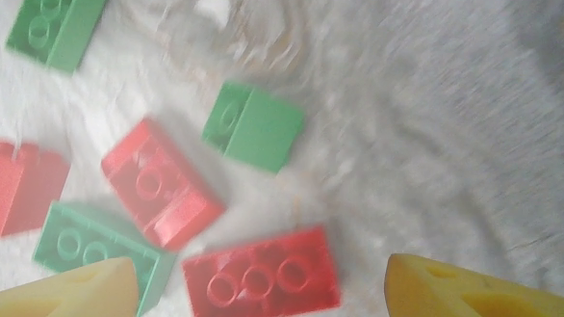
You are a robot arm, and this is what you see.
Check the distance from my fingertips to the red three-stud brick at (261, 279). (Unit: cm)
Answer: 7.2
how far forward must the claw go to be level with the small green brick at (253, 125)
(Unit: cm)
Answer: 7.4
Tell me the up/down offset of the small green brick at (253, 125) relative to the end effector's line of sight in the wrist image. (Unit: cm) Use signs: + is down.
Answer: -0.7
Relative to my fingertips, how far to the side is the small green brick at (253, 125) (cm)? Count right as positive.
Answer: -0.2
